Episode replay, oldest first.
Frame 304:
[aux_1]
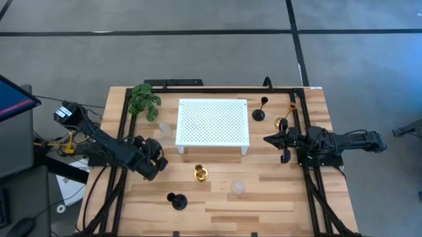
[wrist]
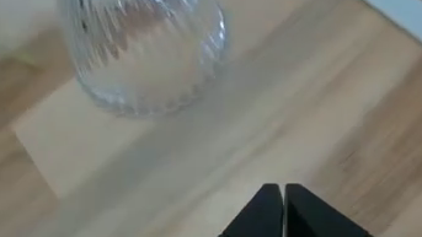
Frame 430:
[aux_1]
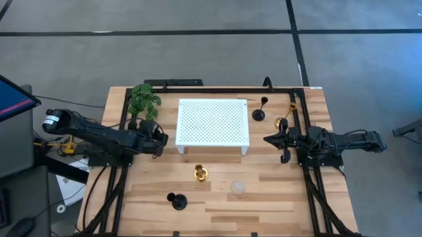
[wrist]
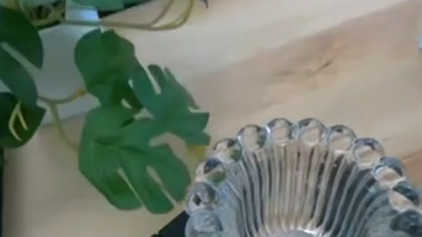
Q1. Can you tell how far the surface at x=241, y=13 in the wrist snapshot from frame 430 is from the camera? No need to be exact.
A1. 30 centimetres

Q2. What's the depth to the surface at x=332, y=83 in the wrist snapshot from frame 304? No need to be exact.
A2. 15 centimetres

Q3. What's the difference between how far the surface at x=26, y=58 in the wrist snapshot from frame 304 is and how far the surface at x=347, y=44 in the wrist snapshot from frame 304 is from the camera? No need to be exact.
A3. 3 centimetres

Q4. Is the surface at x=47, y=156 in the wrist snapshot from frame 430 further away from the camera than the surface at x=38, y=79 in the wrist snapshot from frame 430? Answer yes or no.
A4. yes

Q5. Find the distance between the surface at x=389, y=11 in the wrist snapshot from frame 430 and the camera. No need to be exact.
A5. 26 centimetres

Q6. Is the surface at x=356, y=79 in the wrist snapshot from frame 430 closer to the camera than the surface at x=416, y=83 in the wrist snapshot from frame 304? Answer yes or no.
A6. no

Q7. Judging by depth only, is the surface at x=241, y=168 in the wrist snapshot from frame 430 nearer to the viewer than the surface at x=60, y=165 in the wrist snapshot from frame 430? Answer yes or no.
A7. yes

